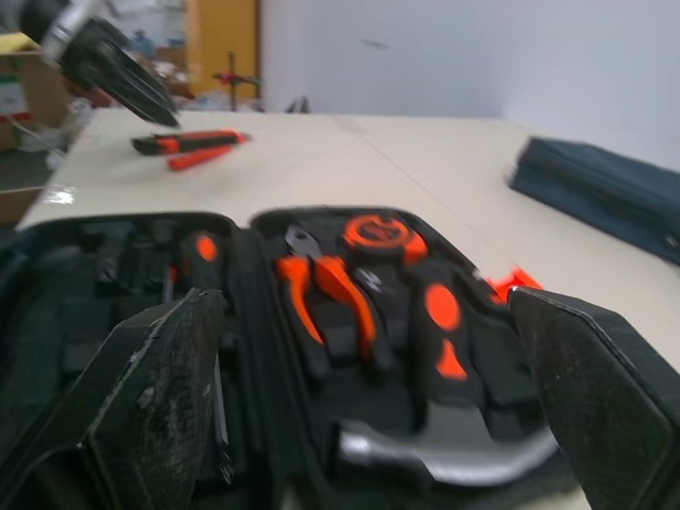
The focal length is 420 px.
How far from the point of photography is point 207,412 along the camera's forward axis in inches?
3.27

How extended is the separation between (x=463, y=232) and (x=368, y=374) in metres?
0.24

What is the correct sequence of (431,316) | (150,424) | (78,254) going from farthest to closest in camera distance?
(78,254) > (431,316) > (150,424)

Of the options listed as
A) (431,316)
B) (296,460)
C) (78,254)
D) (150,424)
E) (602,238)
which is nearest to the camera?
(150,424)

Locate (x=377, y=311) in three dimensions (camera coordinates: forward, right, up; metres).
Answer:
(0.247, 0.023, -0.033)

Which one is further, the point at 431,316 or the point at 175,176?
the point at 175,176

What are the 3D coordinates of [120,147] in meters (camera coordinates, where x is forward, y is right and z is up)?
(0.512, -0.270, 0.134)

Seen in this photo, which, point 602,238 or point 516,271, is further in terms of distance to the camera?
point 602,238

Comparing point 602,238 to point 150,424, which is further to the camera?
point 602,238

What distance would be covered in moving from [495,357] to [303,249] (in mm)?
146

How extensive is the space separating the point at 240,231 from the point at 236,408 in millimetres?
149

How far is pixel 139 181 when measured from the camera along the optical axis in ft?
1.40

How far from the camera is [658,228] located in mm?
408

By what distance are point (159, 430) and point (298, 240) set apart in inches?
9.85

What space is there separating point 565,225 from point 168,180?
0.43 meters

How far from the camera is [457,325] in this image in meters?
0.23

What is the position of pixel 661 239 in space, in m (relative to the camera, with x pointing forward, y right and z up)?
(0.406, 0.319, 0.016)

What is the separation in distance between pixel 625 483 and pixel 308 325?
0.18 meters

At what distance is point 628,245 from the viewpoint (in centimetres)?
42.9

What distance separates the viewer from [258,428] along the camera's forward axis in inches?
6.82

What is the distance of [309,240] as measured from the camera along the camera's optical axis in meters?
0.31

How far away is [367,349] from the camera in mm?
223

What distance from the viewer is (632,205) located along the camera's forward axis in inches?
16.66
